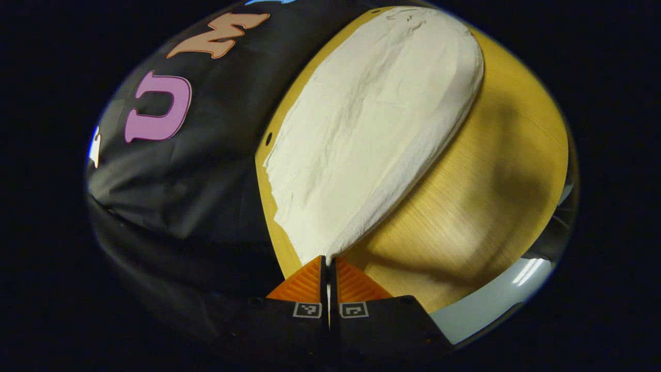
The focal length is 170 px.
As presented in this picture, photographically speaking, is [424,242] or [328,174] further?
[328,174]

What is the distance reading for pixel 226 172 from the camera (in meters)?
0.507

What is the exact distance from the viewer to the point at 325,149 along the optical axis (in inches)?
8.67

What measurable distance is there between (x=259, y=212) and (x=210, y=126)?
437 millimetres

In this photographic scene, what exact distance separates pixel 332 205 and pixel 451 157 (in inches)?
5.56

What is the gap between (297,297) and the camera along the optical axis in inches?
3.01

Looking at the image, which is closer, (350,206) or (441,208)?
(441,208)

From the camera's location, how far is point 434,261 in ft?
0.329

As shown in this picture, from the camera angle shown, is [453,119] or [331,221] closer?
[453,119]

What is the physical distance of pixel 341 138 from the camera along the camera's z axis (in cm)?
20.0

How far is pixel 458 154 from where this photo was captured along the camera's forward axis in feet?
0.321

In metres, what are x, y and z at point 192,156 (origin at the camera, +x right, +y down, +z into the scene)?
(-0.453, -0.122, 0.393)

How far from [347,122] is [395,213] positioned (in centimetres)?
13.8

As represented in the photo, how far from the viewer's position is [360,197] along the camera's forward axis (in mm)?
165

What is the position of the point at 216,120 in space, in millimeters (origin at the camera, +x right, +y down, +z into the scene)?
(-361, -248, 385)

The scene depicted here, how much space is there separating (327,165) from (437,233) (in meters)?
0.158

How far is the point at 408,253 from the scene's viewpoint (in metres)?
0.120
